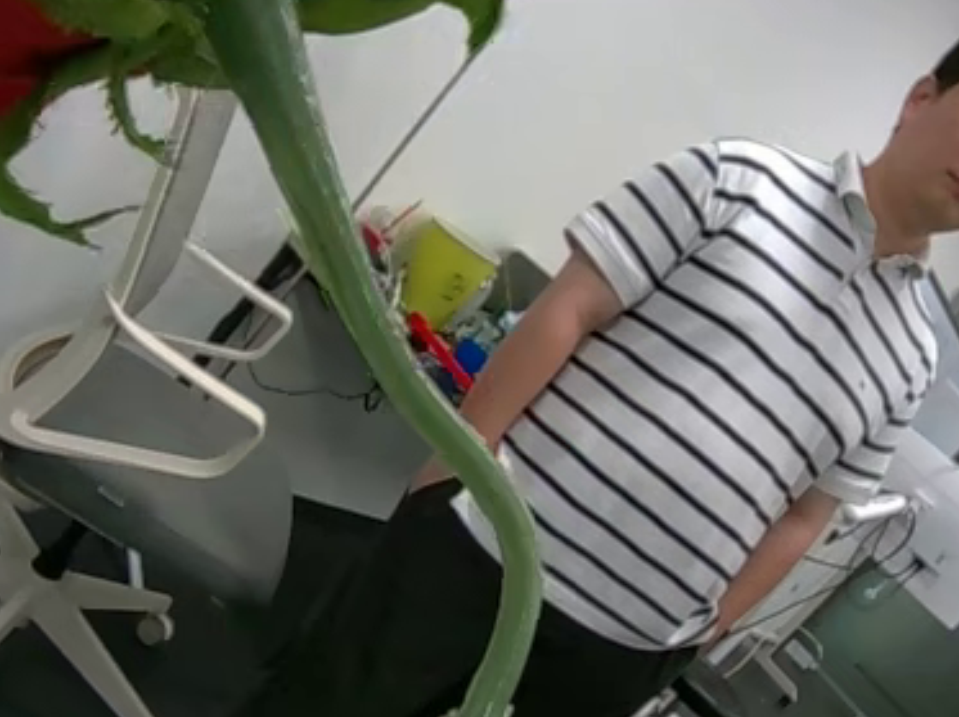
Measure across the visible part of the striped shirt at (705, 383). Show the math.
Actual span ~ 41.6 cm
Edges: (574, 226), (798, 494)
Apparent span = sqrt((798 - 574)**2 + (494 - 226)**2) = 349 px
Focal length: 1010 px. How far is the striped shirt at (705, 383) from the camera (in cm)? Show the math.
Distance from the camera = focal length * actual span / apparent span = 1010 * 41.6 / 349 = 120.4 cm
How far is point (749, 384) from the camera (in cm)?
114.0
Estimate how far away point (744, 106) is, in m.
2.98
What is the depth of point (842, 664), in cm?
502.4
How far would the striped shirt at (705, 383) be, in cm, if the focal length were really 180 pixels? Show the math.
Distance from the camera = focal length * actual span / apparent span = 180 * 41.6 / 349 = 21.5 cm
